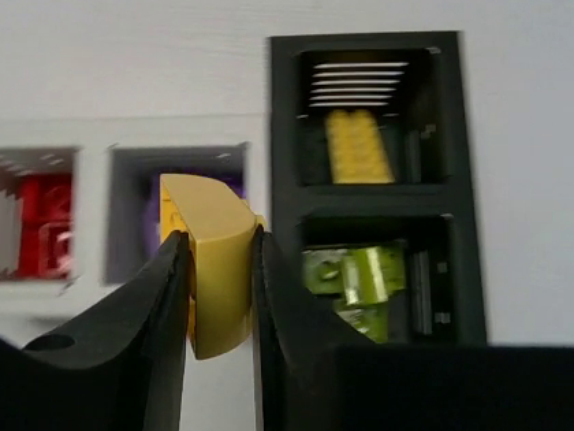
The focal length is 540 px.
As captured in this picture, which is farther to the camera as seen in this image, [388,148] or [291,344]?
[388,148]

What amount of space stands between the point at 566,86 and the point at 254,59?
0.246 m

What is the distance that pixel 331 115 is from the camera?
36.8 cm

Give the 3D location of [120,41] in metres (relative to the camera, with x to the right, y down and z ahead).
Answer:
(-0.138, -0.144, 0.429)

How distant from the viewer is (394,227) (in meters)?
0.304

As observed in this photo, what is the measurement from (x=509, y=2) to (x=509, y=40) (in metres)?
0.034

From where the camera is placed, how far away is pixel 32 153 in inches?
11.50

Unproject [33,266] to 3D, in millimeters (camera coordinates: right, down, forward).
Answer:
(-162, 33, 333)

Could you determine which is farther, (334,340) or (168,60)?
(168,60)

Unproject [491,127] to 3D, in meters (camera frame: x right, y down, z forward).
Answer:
(0.158, -0.068, 0.423)

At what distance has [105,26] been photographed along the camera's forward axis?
0.431 metres

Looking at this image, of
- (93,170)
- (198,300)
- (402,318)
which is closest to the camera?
(198,300)

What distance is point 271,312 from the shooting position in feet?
0.301

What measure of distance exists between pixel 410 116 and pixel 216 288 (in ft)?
0.823

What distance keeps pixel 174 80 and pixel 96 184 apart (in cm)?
17.4

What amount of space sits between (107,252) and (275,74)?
0.431ft

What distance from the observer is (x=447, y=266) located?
283mm

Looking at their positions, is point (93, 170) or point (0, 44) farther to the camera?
point (0, 44)

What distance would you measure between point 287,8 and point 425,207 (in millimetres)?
238

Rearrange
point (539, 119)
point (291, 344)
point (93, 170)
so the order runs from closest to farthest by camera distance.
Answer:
point (291, 344) → point (93, 170) → point (539, 119)

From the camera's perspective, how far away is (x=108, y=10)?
43.3cm

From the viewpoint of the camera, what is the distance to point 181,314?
9.7 cm

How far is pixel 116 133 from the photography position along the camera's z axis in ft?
0.931
